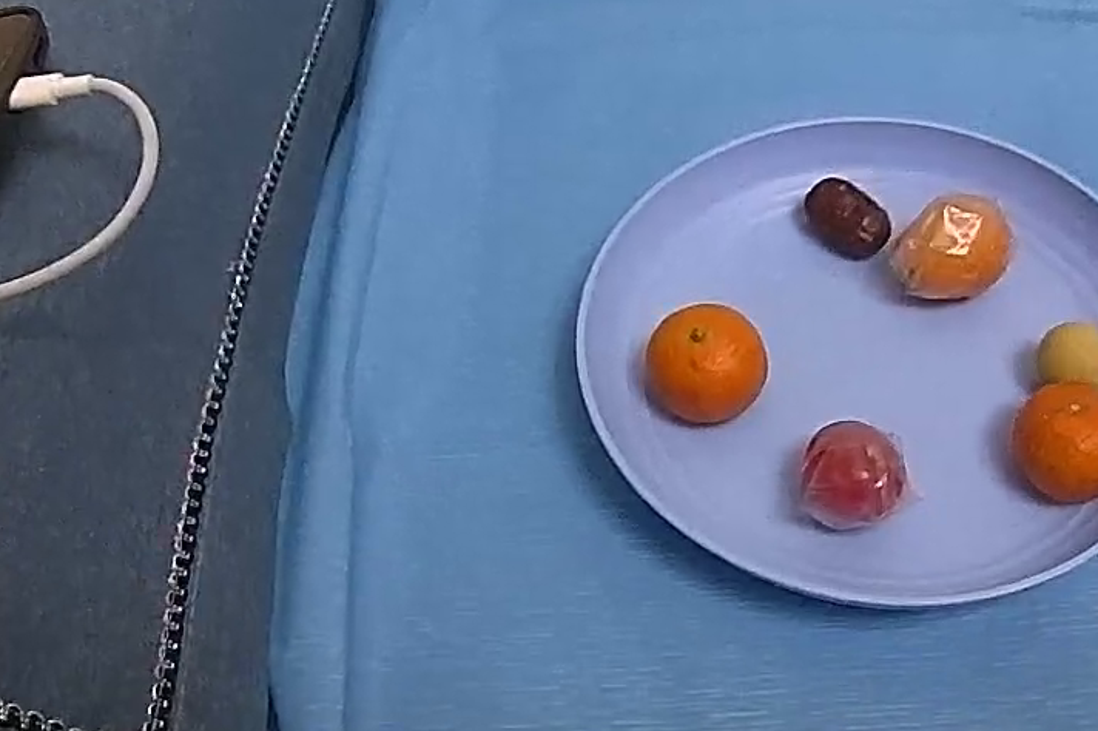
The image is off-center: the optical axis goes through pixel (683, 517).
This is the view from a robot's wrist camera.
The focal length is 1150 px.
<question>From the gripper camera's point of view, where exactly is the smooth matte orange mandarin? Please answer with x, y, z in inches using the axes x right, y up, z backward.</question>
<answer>(0.7, 1.5, -13.6)</answer>
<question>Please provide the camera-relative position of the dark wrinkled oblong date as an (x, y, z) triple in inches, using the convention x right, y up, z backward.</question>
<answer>(2.7, 3.7, -15.2)</answer>
